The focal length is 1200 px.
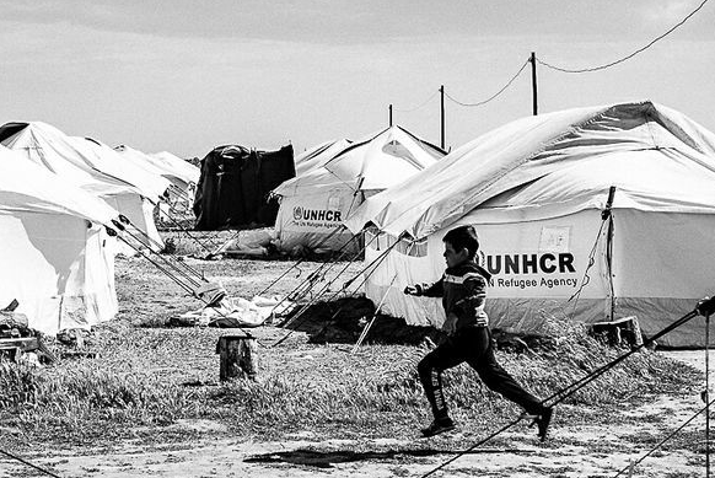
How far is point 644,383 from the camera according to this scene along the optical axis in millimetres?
14052

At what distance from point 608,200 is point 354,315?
5.31 m

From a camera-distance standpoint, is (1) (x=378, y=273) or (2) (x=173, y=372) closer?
(2) (x=173, y=372)

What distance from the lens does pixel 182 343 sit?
17.3 metres

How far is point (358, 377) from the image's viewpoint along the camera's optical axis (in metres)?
13.9

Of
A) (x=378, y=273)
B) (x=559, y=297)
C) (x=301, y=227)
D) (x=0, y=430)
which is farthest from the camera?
(x=301, y=227)

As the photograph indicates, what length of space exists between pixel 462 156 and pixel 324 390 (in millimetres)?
8837

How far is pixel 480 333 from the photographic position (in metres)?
10.4

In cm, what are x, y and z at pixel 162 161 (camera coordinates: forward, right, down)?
(6514, -1068, -427)

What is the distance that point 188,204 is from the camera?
5528cm

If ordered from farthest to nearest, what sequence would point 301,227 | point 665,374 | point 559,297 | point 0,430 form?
point 301,227
point 559,297
point 665,374
point 0,430

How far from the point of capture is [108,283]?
20.1 m

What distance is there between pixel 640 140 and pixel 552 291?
2958mm

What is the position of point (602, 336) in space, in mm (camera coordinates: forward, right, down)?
(16197, 3160, 1272)

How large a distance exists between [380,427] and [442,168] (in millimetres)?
10221

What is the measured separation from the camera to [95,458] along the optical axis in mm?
10040

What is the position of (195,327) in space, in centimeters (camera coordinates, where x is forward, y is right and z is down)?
(1912, -260, 143)

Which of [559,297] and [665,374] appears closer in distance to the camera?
[665,374]

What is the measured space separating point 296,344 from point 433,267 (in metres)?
2.40

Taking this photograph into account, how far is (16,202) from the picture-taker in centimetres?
1746

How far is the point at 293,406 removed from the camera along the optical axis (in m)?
12.2

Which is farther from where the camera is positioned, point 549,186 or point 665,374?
point 549,186

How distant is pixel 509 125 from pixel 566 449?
1095 centimetres
